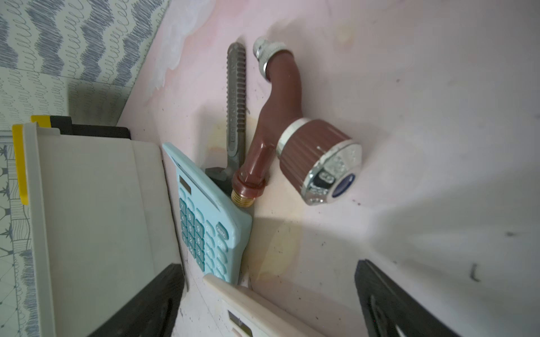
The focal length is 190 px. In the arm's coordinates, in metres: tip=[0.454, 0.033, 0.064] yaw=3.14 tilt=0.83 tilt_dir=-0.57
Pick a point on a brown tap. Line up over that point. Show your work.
Brown tap: at (319, 155)
Going straight down, the gripper lands at: (316, 240)
Error right in the picture ≈ 0.022 m
Error up in the picture ≈ 0.055 m
Picture right, in the arm's axes = (cos(yaw), sin(yaw)) = (cos(3.14), sin(3.14)) = (-1.000, 0.002)
Picture up, in the arm's axes = (-sin(yaw), cos(yaw)) = (-0.002, -1.000)
Move = error right · picture right + error up · picture up = 0.022 · (-1.000, 0.002) + 0.055 · (-0.002, -1.000) = (-0.022, -0.055) m
Target = tip + move = (0.454, 0.033) + (-0.022, -0.055) = (0.432, -0.022) m
Length of the move = √((-0.022)² + (-0.055)²) = 0.059 m
Already lined up (within 0.02 m)? 0.059 ≥ 0.02, so no
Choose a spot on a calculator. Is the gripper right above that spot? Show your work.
Calculator: at (214, 223)
Going straight down, the gripper lands at: (316, 240)
Error right in the picture ≈ -0.093 m
Error up in the picture ≈ -0.006 m (as if seen from straight overhead; perspective puts the point's pixel above the landing spot)
Picture right, in the arm's axes = (cos(yaw), sin(yaw)) = (cos(3.14), sin(3.14)) = (-1.000, 0.002)
Picture up, in the arm's axes = (-sin(yaw), cos(yaw)) = (-0.002, -1.000)
Move = error right · picture right + error up · picture up = -0.093 · (-1.000, 0.002) + (-0.006) · (-0.002, -1.000) = (0.093, 0.006) m
Target = tip + move = (0.454, 0.033) + (0.093, 0.006) = (0.547, 0.039) m
Length of the move = √(0.093² + 0.006²) = 0.093 m
Lined up (within 0.02 m)? 0.093 ≥ 0.02, so no
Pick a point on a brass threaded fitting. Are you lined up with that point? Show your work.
Brass threaded fitting: at (242, 201)
Going straight down, the gripper lands at: (316, 240)
Error right in the picture ≈ -0.055 m
Error up in the picture ≈ 0.020 m
Picture right, in the arm's axes = (cos(yaw), sin(yaw)) = (cos(3.14), sin(3.14)) = (-1.000, 0.002)
Picture up, in the arm's axes = (-sin(yaw), cos(yaw)) = (-0.002, -1.000)
Move = error right · picture right + error up · picture up = -0.055 · (-1.000, 0.002) + 0.020 · (-0.002, -1.000) = (0.055, -0.020) m
Target = tip + move = (0.454, 0.033) + (0.055, -0.020) = (0.509, 0.013) m
Length of the move = √(0.055² + (-0.020)²) = 0.059 m
Lined up (within 0.02 m)? 0.059 ≥ 0.02, so no
